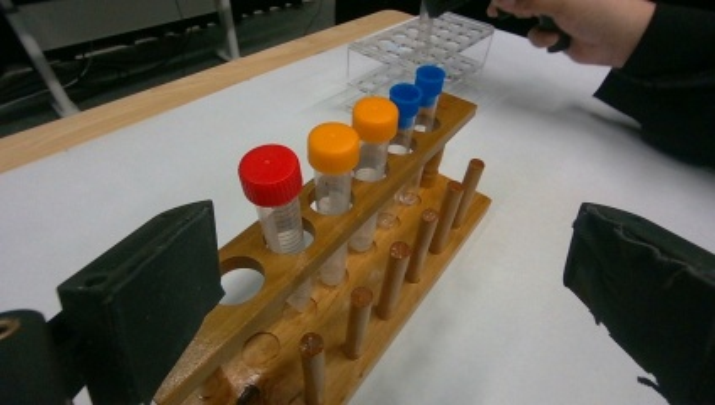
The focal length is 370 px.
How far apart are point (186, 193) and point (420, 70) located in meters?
0.210

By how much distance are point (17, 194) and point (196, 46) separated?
1918 mm

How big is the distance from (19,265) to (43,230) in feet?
0.102

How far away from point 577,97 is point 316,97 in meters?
0.320

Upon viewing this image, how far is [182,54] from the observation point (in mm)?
1851

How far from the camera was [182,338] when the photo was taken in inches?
2.93

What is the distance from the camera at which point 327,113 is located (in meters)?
0.394

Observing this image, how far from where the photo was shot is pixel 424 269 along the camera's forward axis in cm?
23.7

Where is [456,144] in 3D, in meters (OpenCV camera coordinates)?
(0.098, -0.058, 0.365)

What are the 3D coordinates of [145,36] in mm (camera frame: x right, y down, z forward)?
(-1116, -878, 1915)

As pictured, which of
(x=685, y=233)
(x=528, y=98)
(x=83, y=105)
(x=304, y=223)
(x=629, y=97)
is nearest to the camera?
(x=304, y=223)

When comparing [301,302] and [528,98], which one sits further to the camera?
[528,98]

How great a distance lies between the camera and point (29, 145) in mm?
363

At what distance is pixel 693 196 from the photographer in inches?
12.68

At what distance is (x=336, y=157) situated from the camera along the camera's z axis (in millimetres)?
142

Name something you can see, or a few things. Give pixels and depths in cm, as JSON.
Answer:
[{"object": "wooden rack", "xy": [338, 245], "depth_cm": 16.7}, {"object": "red-capped tube", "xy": [272, 178], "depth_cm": 11.7}]

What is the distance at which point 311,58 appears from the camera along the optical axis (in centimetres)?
48.9

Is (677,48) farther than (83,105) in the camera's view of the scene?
No
